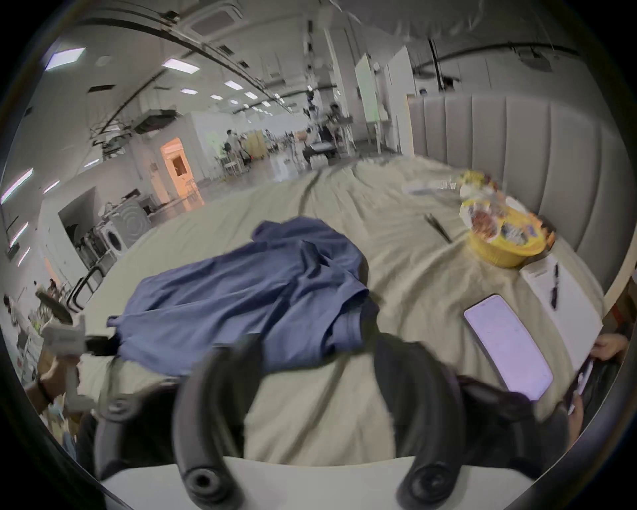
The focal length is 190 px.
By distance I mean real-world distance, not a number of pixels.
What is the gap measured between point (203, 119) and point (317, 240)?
308.90 inches

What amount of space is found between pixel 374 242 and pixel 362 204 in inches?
7.11

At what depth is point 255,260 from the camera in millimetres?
369

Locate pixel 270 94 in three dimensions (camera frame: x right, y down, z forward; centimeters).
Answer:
(-168.4, -565.1, 492.6)

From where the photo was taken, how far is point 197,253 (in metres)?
0.483

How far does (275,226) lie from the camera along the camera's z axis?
0.411 metres

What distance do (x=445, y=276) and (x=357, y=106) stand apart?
18.959 ft

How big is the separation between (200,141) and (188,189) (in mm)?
1872

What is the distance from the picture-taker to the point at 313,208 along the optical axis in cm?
53.3

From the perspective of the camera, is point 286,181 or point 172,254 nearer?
point 172,254

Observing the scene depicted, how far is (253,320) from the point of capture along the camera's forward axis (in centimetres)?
24.5

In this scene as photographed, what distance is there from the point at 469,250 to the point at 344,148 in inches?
169.58

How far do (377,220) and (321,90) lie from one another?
714.9 cm

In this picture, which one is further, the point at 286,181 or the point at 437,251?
the point at 286,181

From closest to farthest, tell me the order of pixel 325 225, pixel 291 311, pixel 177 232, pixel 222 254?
1. pixel 291 311
2. pixel 325 225
3. pixel 222 254
4. pixel 177 232

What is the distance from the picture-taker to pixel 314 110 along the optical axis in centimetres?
301.4

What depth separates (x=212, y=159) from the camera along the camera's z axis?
557.4 centimetres

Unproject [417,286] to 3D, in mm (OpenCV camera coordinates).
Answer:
(144, 46, 248)

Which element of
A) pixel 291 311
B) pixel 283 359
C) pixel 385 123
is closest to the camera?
pixel 283 359

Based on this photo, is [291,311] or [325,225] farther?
[325,225]

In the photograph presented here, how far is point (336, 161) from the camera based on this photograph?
326.5 centimetres

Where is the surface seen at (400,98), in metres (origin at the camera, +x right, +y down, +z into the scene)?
(1.264, -2.401, 2.053)

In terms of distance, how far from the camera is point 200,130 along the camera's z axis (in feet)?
16.285
